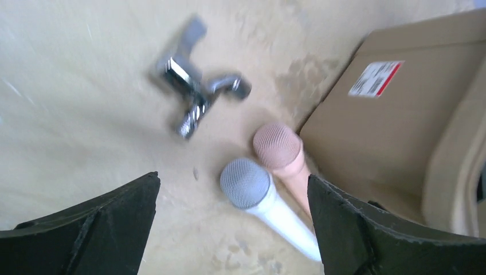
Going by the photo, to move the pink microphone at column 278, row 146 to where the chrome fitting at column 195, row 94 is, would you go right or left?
left
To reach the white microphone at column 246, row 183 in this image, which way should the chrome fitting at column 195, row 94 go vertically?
down
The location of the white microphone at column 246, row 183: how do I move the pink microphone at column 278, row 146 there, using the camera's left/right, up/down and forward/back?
left: 31 millimeters, down: 34 millimeters, back: 10 millimeters
